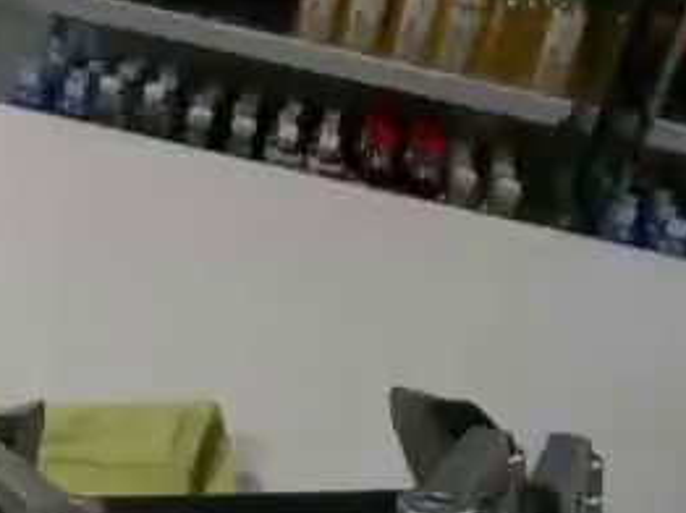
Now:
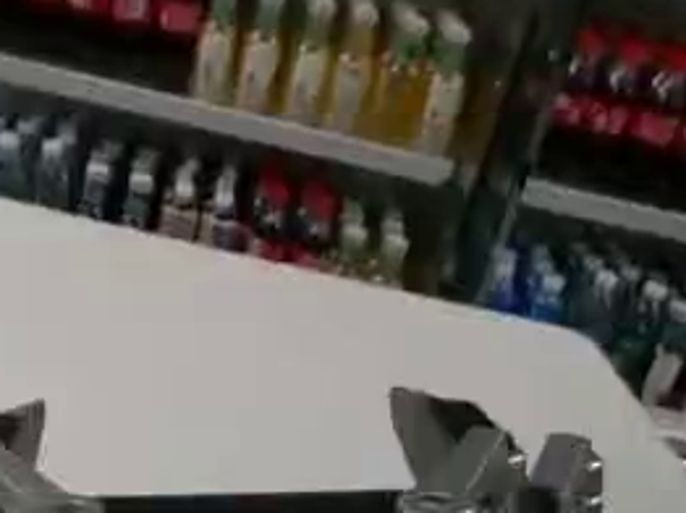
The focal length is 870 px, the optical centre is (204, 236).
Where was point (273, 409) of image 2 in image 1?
[412, 348]
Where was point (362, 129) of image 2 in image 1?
[475, 68]
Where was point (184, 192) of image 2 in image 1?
[288, 135]
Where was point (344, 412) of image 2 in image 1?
[486, 352]
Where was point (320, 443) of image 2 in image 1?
[464, 384]
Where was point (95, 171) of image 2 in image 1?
[197, 115]
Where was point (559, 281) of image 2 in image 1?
[684, 227]
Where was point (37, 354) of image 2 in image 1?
[169, 289]
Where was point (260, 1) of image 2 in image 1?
out of view
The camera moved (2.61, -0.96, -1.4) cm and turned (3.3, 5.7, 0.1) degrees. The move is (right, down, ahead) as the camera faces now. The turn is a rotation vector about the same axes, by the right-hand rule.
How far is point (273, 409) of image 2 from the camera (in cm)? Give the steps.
Match in image 1: (412, 348)
Lens distortion: small
Without the rotation = (412, 348) rotated by (-3.3, -5.7, -0.1) degrees = (324, 397)
Shift in x = 324 - 273 = 51 px
Pixels from centre = 324 - 204 = 120 px
Depth = (focal length * move right - pixels from centre * move ahead) / shift = (870 * 2.61 - 120 * (-1.4)) / 51 = (2270.7 - (-168)) / 51 = 2438.7 / 51 = 47.8 cm
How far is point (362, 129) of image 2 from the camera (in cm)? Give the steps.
Match in image 1: (475, 68)
Lens distortion: small
Without the rotation = (475, 68) rotated by (-3.3, -5.7, -0.1) degrees = (380, 123)
Shift in x = 380 - 362 = 18 px
Pixels from centre = 380 - 204 = 176 px
Depth = (focal length * move right - pixels from centre * move ahead) / shift = (870 * 2.61 - 176 * (-1.4)) / 18 = (2270.7 - (-246.4)) / 18 = 2517.1 / 18 = 139.8 cm
